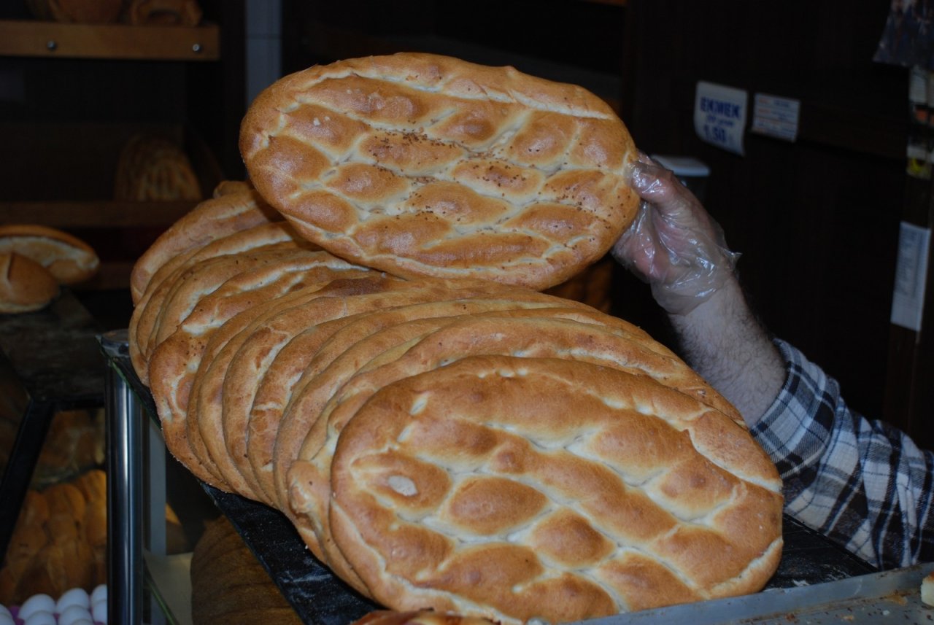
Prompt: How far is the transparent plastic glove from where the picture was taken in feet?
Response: Estimated at 4.3 ft.

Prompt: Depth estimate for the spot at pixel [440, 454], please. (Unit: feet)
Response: Roughly 2.9 ft.

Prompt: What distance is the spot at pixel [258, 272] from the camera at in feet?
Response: I'd estimate 3.6 ft.

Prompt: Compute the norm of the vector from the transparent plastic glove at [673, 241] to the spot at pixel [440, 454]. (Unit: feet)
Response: ~1.5 ft

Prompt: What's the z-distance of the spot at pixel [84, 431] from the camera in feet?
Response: I'd estimate 5.0 ft.

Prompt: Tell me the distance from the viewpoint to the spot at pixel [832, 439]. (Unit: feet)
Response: 4.5 ft.

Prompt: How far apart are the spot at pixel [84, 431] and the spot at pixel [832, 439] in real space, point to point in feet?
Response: I'd say 2.3 ft.

